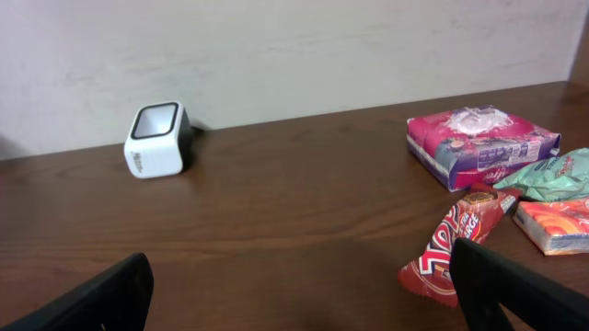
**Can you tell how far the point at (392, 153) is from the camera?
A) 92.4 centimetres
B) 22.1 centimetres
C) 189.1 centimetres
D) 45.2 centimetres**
D)

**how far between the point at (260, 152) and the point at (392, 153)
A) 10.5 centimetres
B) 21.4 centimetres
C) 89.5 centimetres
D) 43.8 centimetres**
B)

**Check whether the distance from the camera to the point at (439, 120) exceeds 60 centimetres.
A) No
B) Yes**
A)

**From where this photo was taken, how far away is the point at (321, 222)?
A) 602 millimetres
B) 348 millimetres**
B)

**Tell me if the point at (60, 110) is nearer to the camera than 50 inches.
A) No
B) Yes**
B)

